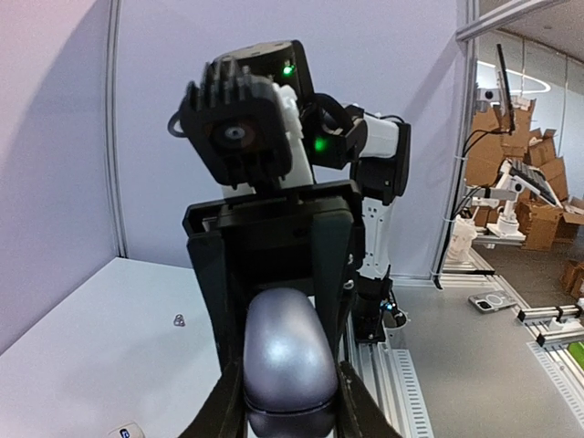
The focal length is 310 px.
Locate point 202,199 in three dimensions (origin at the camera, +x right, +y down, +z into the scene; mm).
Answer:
(-255, -43, 883)

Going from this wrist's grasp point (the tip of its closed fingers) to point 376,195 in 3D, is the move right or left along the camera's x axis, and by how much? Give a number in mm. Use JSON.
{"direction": "right", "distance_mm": 149}

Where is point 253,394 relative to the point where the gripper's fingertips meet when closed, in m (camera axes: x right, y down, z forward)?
(-0.010, -0.005, -0.020)

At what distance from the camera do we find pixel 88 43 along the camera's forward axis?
648mm

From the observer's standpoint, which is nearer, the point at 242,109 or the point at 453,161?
the point at 242,109

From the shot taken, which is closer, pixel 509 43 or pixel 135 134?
pixel 135 134

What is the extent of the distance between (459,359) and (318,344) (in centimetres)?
65.3

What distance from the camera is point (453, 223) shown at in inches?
32.21

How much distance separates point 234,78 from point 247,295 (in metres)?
0.120

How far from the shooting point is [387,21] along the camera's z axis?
679 mm

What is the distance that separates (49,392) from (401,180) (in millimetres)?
741

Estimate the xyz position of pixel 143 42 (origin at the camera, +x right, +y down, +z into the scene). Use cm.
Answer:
(-42.9, -50.5, 74.9)

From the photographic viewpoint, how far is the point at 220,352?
4.91 inches

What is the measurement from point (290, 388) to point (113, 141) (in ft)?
3.251

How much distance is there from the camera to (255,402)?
71 mm

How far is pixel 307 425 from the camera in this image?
2.73 inches

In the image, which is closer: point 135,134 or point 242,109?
point 242,109

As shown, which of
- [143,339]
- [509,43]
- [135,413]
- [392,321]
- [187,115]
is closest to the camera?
[187,115]

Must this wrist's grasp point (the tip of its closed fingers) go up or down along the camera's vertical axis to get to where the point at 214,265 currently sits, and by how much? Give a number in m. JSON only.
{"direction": "up", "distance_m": 0.028}

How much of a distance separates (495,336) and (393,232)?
411 mm

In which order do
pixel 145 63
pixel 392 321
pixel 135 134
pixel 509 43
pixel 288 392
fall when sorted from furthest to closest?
pixel 509 43 → pixel 135 134 → pixel 145 63 → pixel 392 321 → pixel 288 392

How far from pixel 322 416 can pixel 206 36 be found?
2.914 ft

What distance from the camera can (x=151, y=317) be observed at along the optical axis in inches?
25.95

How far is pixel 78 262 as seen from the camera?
2.432ft

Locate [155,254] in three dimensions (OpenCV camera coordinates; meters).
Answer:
(-0.445, 0.133, 0.962)

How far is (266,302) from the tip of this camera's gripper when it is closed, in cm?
2.6

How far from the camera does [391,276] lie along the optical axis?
905 mm
